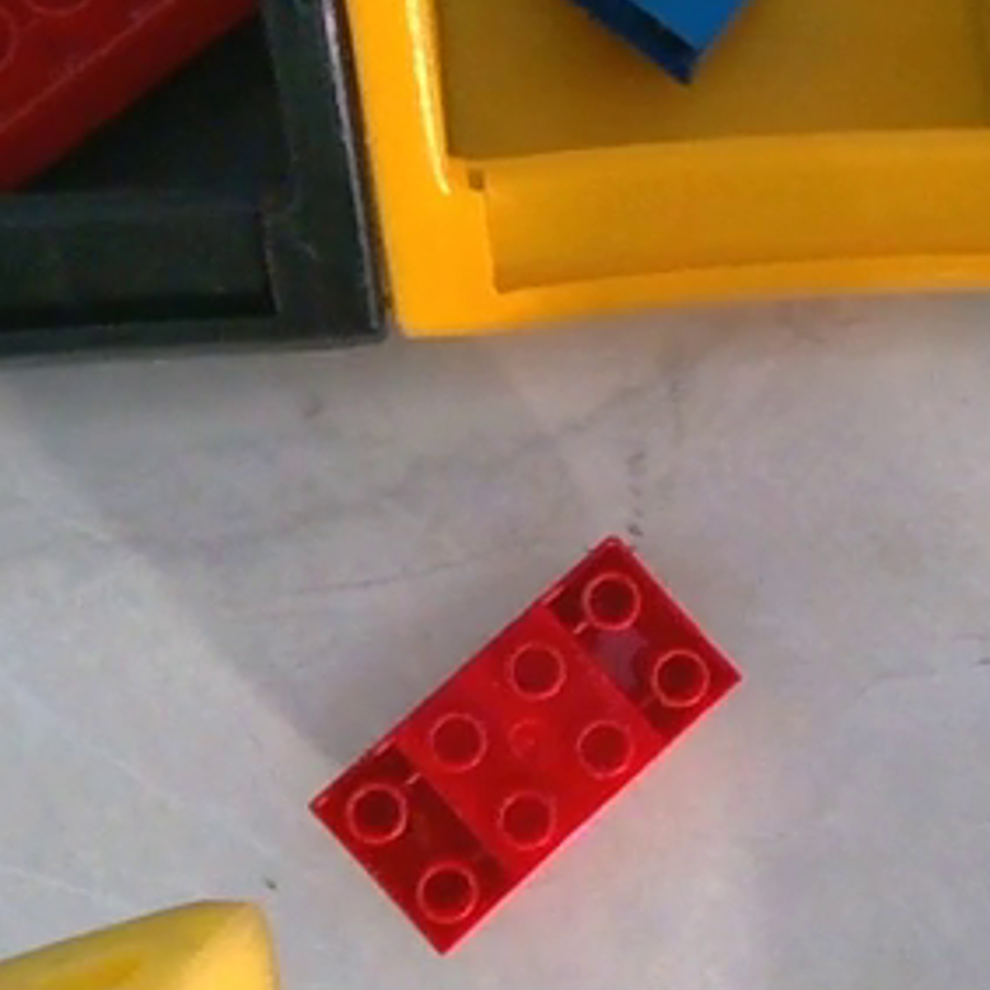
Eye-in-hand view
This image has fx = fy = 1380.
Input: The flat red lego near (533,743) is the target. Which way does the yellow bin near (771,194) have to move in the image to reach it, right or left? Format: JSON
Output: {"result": "left"}
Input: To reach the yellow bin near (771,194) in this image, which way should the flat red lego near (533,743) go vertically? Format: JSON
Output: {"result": "up"}
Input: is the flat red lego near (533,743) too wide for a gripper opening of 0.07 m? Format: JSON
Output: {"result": false}
